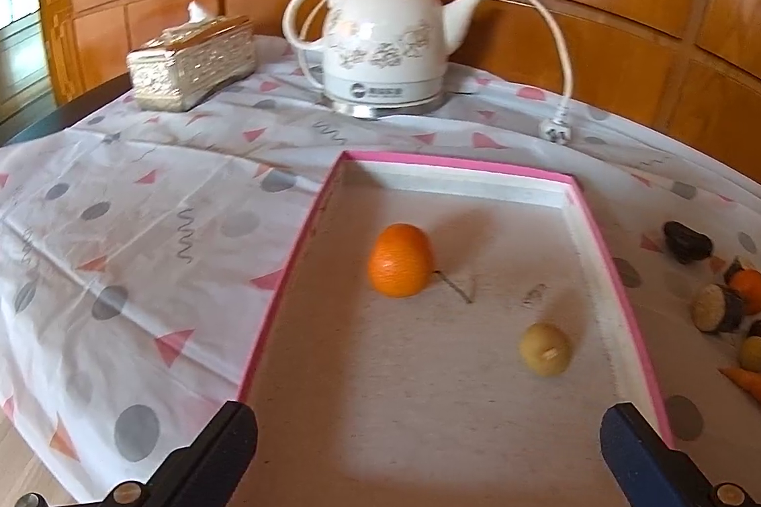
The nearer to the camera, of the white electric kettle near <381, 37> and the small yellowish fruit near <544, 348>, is the small yellowish fruit.
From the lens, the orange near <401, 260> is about 8.4 inches away.
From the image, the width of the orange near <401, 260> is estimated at 1.4 inches.
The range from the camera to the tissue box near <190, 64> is 16.5 inches.
